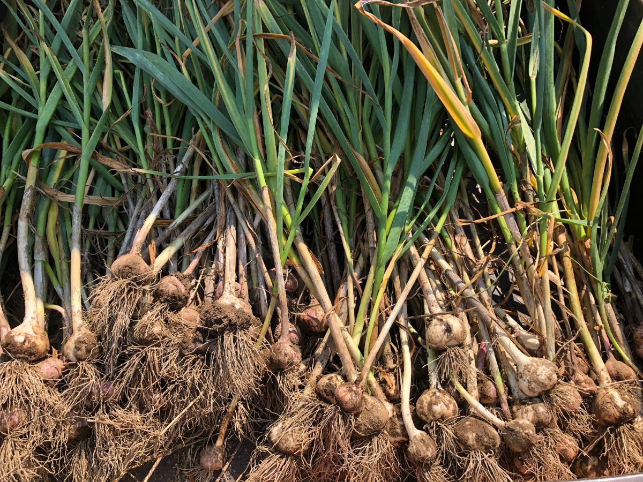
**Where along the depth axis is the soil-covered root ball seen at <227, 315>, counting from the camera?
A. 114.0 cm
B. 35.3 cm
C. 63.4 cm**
C

